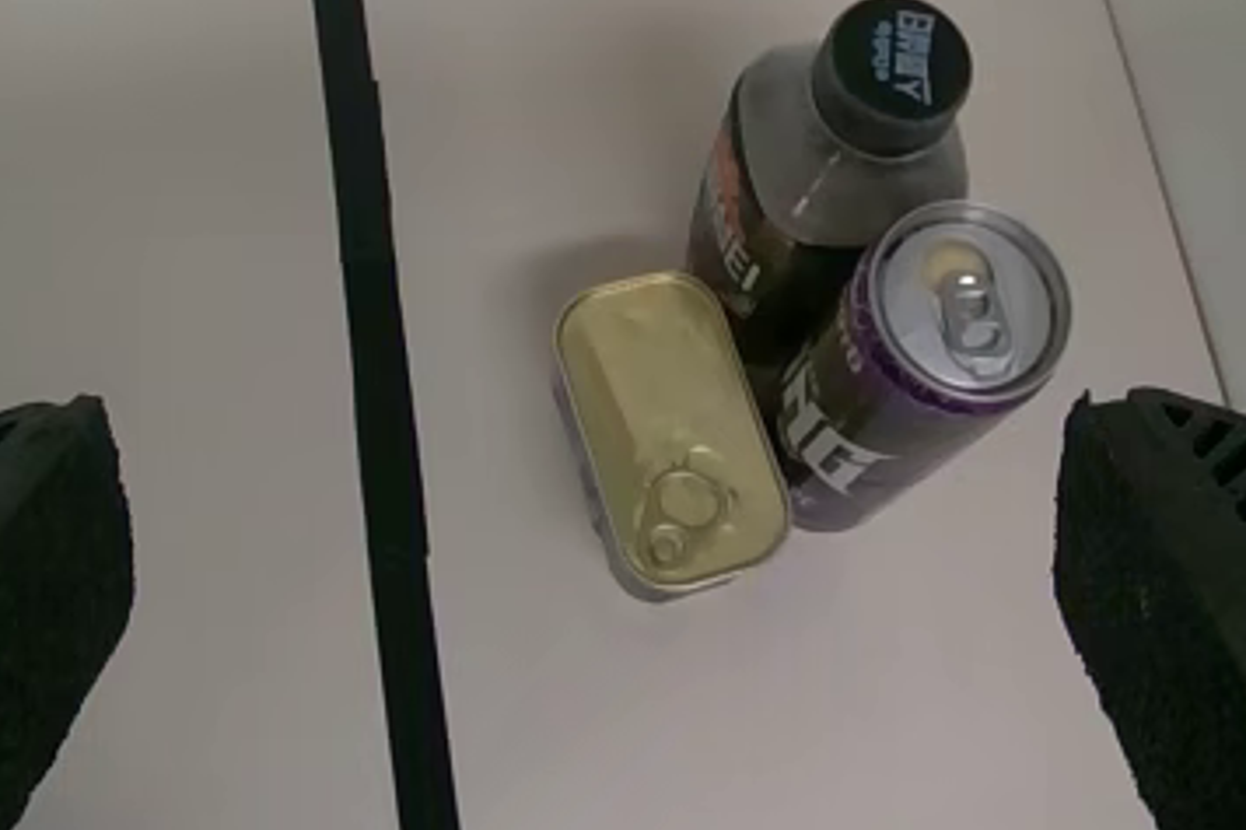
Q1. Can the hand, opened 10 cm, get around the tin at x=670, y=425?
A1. yes

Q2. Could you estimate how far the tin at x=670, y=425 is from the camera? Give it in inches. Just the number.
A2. 17.1

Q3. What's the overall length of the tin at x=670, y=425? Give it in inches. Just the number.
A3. 4.0

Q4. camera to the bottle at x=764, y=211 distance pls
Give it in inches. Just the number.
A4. 15.4

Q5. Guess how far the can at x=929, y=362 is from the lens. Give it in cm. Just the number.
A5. 34.5

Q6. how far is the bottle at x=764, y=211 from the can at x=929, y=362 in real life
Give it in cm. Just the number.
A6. 7.3

